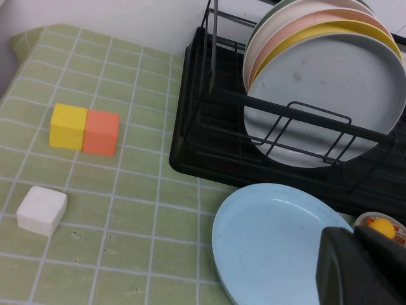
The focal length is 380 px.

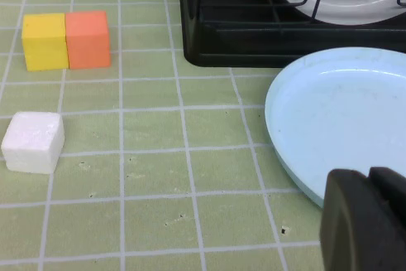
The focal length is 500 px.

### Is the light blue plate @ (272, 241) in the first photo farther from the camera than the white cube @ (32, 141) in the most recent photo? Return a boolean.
true

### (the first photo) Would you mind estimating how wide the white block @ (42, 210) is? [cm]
3.9

